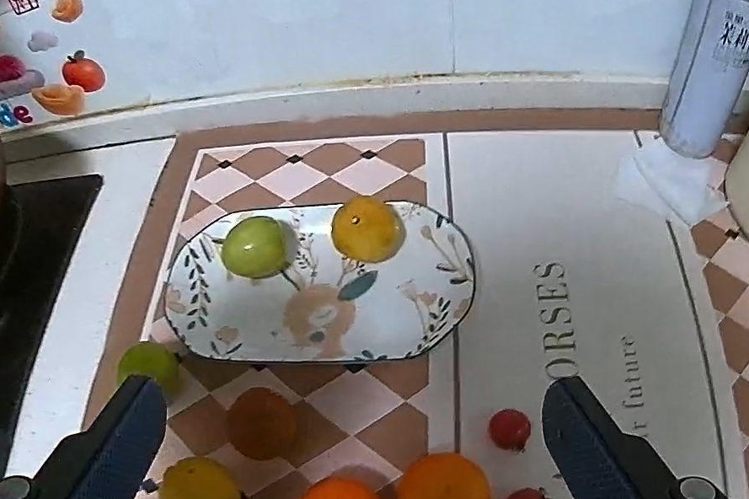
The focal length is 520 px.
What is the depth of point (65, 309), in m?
0.499
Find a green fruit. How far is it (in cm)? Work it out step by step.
Location: (254, 249)
Endpoints: (222, 246), (286, 246)
Apparent size = 286 - 222 = 64 px
Physical size ~ 5.8 cm
Depth = focal length * physical size / apparent size = 520 * 5.8 / 64 = 47.1 cm
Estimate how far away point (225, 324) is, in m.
0.453
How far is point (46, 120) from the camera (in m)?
0.628
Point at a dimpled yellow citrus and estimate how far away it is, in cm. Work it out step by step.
Location: (366, 227)
Endpoints: (331, 229), (402, 229)
Apparent size = 402 - 331 = 71 px
Physical size ~ 6.0 cm
Depth = focal length * physical size / apparent size = 520 * 6.0 / 71 = 43.9 cm
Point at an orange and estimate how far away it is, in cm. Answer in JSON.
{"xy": [441, 493], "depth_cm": 31.1}
